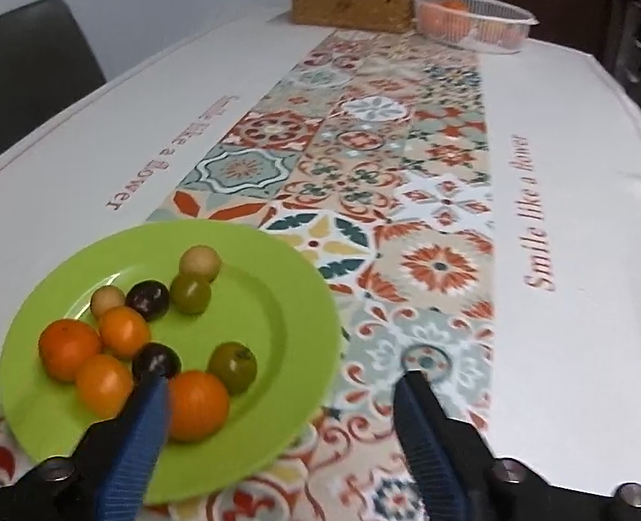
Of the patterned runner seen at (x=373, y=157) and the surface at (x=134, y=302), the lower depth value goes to the surface at (x=134, y=302).
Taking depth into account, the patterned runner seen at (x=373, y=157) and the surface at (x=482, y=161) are 11.9 centimetres apart.
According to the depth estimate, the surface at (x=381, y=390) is 26.4 centimetres from the camera.
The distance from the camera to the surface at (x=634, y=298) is 31.9 centimetres.
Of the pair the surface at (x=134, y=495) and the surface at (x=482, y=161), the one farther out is the surface at (x=482, y=161).
